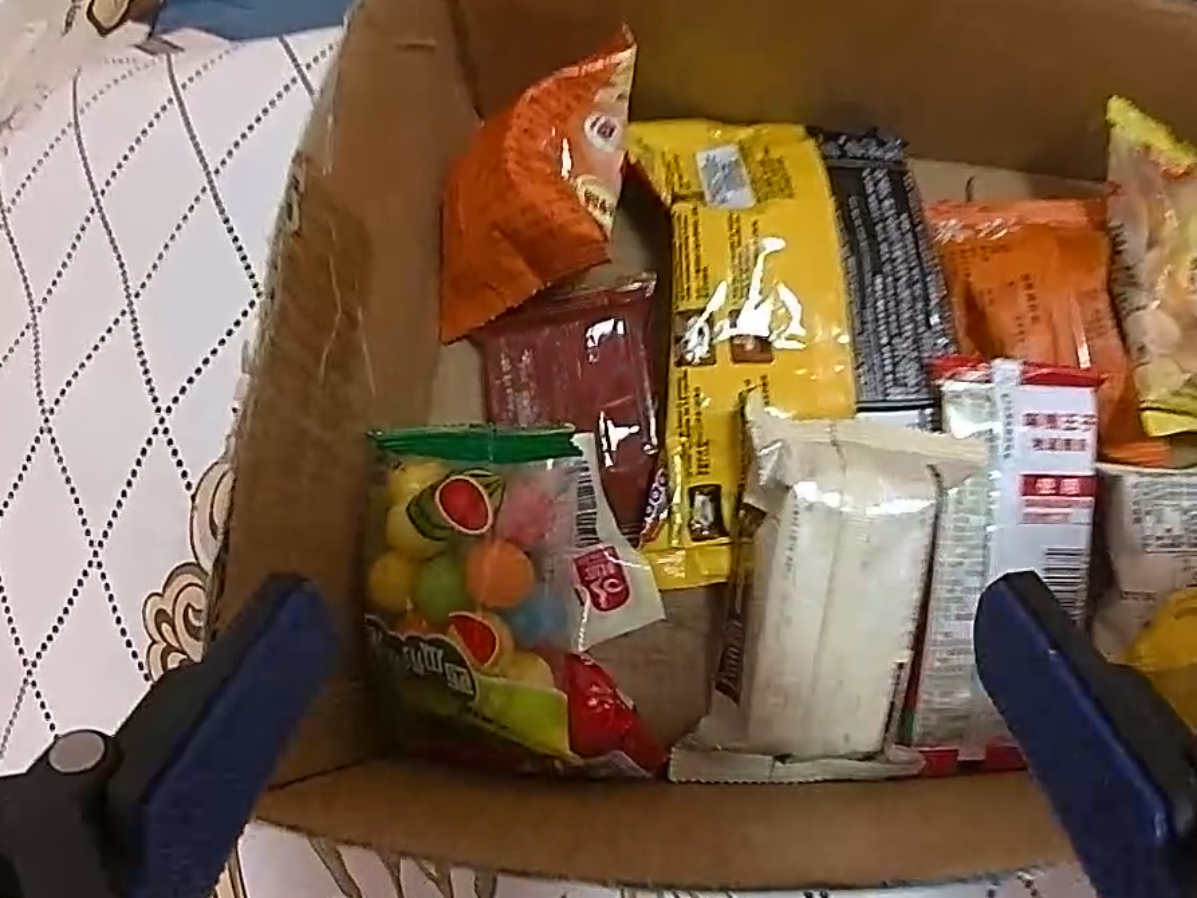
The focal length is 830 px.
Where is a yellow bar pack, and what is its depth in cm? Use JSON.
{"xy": [758, 304], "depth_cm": 24.9}
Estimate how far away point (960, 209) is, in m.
0.29
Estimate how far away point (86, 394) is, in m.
0.27
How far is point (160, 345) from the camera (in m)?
0.28
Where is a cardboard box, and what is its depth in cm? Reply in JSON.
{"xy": [995, 62], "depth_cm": 26.5}
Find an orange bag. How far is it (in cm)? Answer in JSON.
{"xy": [534, 189], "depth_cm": 24.1}
